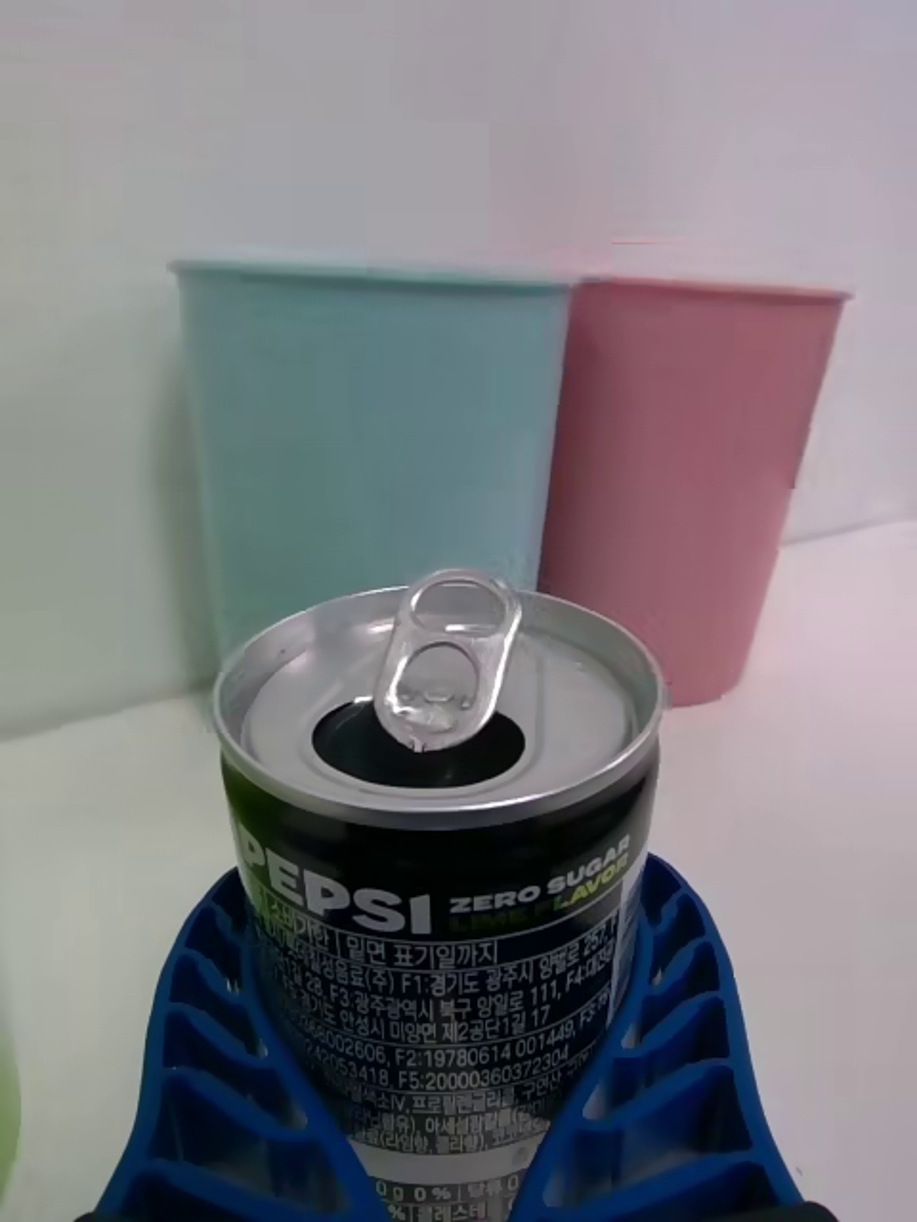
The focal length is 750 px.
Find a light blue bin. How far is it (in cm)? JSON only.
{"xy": [323, 430], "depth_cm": 25.7}
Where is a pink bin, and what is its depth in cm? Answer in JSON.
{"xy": [679, 447], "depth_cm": 36.0}
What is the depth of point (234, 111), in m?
0.327
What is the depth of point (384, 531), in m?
0.275
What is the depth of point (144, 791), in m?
0.344
